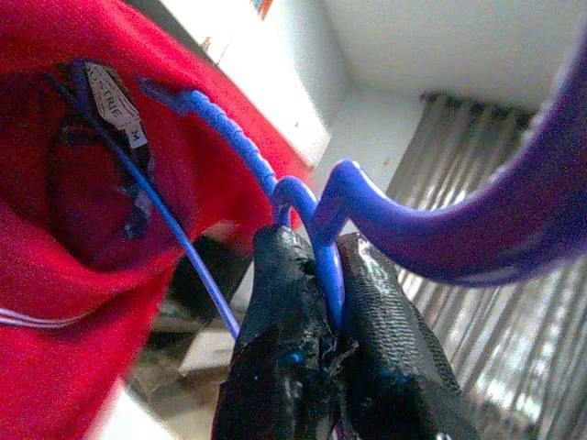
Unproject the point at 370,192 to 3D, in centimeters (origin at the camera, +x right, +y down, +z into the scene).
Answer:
(1.3, -0.4, 6.2)

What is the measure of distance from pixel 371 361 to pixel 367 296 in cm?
1.1

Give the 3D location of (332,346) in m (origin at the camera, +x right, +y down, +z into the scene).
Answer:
(0.007, 0.022, 0.062)

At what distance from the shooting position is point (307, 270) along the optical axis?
0.232ft

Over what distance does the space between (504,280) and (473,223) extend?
11 millimetres

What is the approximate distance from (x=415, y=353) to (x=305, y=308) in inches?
0.76

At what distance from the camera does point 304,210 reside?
7.8 cm

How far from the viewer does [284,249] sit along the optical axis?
0.251 feet

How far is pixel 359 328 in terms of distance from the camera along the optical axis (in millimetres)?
61

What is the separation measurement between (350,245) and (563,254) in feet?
0.12

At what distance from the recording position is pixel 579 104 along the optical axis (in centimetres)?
5.1

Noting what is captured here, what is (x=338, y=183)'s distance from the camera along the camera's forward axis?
0.213ft

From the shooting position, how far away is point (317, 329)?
61 millimetres

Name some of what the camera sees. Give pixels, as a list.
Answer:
- blue plastic clothes hanger (322, 206)
- red knitted garment (54, 303)

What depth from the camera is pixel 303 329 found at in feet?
0.20
